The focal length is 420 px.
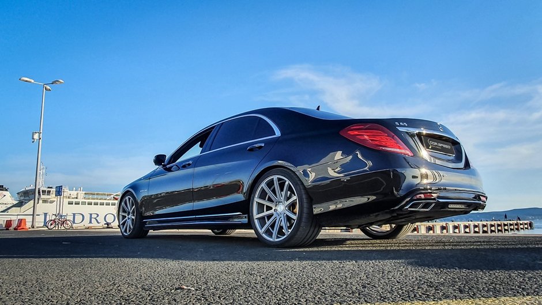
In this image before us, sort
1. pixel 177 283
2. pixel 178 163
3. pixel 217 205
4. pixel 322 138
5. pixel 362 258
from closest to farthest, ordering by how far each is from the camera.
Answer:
1. pixel 177 283
2. pixel 362 258
3. pixel 322 138
4. pixel 217 205
5. pixel 178 163

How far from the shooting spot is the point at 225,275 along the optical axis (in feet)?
8.09

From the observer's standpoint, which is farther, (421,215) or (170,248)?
(170,248)

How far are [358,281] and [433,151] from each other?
78.8 inches

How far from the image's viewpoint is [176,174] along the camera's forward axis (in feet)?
18.5

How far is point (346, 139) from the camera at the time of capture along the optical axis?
146 inches

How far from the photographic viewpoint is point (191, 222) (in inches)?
204

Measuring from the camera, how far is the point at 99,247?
477 cm

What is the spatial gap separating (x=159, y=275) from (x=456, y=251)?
240cm

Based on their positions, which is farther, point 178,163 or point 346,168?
point 178,163

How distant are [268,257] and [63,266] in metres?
1.53

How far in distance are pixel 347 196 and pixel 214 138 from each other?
7.63ft

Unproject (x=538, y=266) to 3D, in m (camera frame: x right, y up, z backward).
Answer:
(1.69, -0.72, -2.63)

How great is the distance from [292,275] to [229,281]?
377 mm

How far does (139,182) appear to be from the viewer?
21.2 feet

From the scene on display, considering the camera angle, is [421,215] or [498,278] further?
[421,215]

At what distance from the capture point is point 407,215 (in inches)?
140

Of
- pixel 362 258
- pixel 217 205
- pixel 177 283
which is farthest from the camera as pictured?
pixel 217 205

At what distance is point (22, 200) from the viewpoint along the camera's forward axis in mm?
50062

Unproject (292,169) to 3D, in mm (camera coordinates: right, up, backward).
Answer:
(200, -159, -3969)

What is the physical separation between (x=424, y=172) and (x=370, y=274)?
4.68 ft

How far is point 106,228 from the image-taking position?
22.9 metres

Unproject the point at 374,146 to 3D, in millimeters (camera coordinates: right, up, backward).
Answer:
(884, 54, -3561)
